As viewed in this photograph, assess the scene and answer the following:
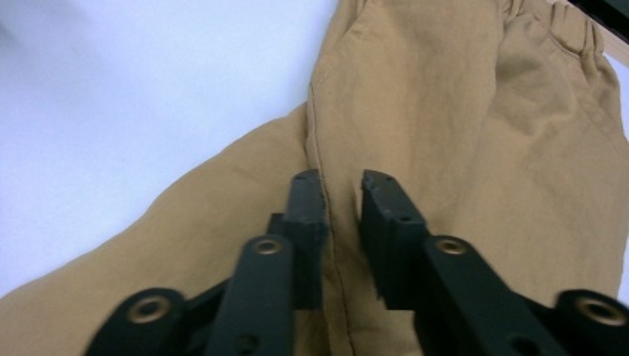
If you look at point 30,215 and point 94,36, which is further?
point 94,36

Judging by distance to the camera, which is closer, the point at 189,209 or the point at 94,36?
the point at 189,209

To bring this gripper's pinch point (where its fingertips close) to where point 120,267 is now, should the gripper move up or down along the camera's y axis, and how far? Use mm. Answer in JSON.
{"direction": "down", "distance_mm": 20}

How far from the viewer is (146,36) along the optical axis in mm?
167

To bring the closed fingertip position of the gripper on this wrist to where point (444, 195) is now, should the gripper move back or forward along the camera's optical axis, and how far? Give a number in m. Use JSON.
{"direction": "forward", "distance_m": 0.029}

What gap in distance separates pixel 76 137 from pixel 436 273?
14.9 centimetres

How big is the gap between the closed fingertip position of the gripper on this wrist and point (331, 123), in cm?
3.9

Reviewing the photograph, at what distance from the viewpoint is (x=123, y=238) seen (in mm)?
103

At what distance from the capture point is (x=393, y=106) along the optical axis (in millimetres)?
165

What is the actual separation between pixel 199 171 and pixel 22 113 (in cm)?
8.4

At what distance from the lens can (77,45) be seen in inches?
6.13

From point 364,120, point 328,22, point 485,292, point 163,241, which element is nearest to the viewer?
point 485,292

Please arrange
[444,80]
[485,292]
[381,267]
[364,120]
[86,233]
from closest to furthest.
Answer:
[485,292], [381,267], [86,233], [364,120], [444,80]

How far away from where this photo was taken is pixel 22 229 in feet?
0.382

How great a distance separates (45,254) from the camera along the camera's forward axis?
115 millimetres

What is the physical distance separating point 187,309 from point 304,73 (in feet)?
0.478

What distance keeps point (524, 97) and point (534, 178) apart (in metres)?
0.053

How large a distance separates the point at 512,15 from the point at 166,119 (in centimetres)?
22.0

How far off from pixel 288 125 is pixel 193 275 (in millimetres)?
77

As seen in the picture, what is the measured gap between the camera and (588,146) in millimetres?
183

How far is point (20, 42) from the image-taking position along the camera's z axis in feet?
0.491

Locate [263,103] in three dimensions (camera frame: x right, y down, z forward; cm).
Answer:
(-2.6, -3.8, 16.4)

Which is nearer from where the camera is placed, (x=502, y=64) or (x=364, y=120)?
(x=364, y=120)

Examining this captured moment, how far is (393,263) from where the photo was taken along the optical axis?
7.4 cm

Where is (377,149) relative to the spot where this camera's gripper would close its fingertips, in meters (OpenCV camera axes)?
(0.019, -0.019, 0.031)

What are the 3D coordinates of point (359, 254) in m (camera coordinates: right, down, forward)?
(0.014, 0.024, 0.100)

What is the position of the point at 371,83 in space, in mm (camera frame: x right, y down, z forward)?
(30, -48, 166)
